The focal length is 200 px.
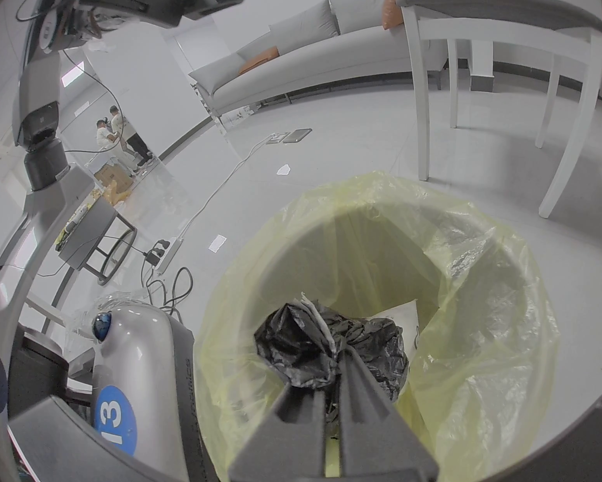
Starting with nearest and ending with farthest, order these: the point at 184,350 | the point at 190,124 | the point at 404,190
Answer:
the point at 404,190
the point at 184,350
the point at 190,124

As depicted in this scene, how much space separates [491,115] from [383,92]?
711 millimetres

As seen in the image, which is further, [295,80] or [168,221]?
[295,80]

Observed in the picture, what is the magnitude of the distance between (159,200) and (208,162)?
494mm

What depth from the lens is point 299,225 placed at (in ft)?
0.630

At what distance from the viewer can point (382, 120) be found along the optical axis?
0.782m

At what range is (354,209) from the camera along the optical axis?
0.180 m

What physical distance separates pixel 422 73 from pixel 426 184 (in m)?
0.285

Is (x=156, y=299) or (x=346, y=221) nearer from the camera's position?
(x=346, y=221)

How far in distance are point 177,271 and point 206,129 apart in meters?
2.837

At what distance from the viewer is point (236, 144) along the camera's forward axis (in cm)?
136.6

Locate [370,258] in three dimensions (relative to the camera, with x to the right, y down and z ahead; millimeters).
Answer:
(72, 18, 198)

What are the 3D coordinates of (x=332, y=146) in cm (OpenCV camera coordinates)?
(12.3, -39.2, 77.9)

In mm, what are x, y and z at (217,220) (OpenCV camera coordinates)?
(-334, -82, 778)

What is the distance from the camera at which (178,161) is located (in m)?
2.046

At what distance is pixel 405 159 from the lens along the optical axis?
557mm

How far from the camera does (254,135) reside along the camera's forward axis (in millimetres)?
1338

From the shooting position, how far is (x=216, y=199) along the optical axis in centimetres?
90.8

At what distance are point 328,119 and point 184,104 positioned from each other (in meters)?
3.151

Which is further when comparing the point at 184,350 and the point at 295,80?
the point at 295,80

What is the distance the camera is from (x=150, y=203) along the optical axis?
4.856 ft

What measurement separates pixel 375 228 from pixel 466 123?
812mm

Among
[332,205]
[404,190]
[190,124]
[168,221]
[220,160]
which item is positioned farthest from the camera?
[190,124]
